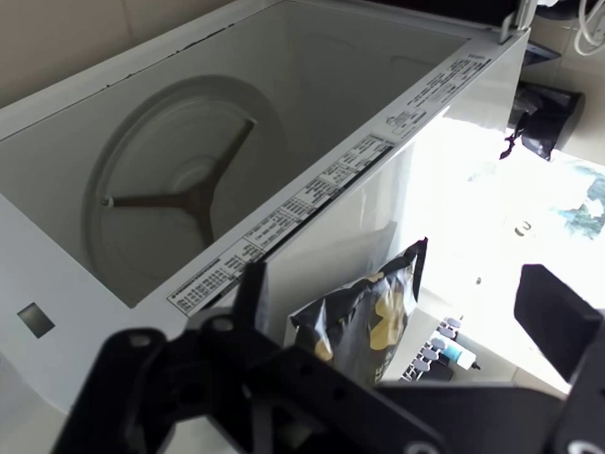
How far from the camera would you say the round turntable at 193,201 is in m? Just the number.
0.526

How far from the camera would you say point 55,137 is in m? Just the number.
0.377

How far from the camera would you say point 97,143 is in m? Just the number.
0.405

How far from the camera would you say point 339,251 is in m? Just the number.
0.286

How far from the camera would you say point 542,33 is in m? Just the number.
1.007

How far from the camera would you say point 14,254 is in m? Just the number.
0.260

